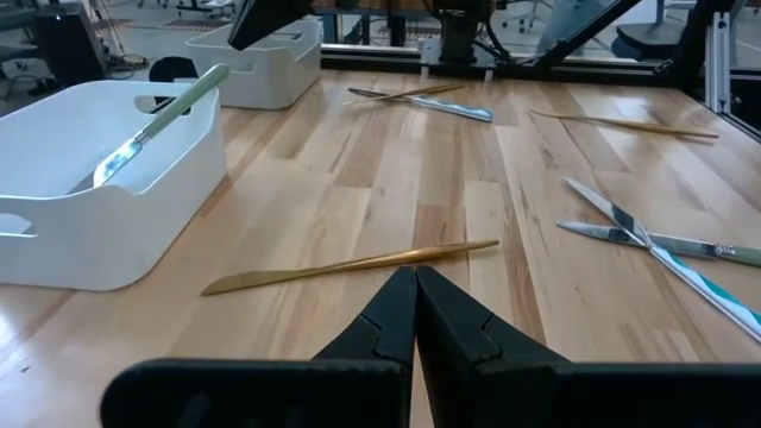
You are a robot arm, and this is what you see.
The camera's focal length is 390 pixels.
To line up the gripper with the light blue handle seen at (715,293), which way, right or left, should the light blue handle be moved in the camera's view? left
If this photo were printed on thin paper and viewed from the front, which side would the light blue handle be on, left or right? right
